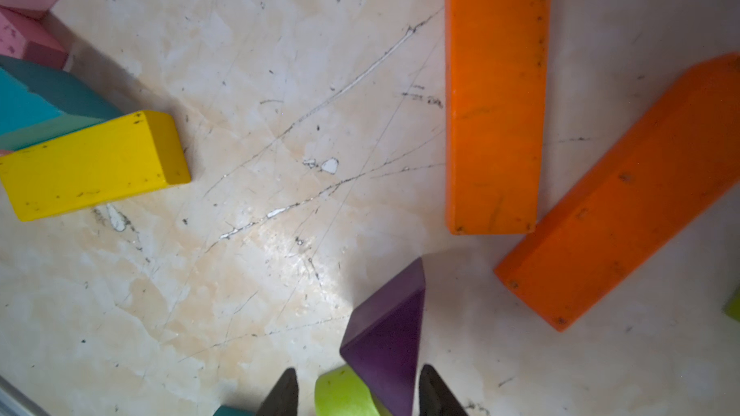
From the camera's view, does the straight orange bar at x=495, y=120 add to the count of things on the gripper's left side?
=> No
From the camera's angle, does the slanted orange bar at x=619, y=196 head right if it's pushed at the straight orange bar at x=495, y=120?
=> No
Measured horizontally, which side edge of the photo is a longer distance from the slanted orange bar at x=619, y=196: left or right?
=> Left
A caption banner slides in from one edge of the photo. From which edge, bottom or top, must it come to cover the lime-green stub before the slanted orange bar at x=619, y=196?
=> Bottom
